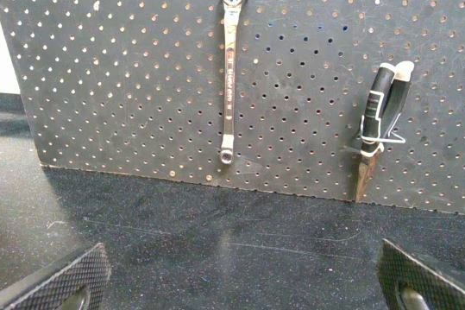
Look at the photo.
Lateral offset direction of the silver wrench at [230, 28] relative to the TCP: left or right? Left
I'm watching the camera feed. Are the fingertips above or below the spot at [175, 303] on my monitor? Above
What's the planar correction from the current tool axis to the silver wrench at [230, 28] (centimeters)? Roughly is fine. Left: 2 cm; up: 6 cm
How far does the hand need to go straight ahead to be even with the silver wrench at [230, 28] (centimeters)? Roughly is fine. 25 cm
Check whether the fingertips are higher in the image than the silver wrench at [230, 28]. No
